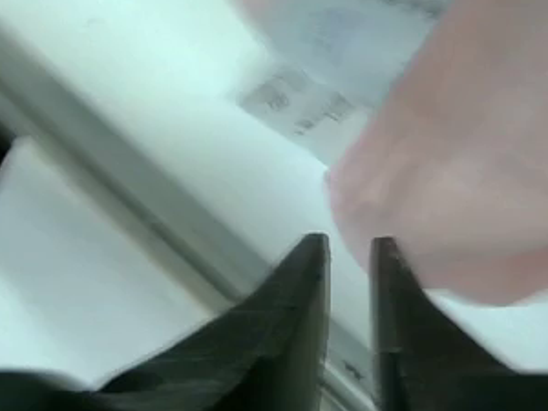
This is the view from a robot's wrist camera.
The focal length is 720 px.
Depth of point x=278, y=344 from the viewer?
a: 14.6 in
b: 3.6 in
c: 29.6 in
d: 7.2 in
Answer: b
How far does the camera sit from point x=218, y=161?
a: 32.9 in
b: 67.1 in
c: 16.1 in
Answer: c
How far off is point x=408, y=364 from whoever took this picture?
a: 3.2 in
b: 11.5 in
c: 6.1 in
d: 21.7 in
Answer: a
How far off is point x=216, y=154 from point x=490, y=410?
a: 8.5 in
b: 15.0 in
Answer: b
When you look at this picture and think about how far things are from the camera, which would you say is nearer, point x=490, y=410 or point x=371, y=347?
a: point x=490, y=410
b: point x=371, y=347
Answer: a
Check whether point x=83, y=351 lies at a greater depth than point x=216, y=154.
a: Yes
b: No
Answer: a
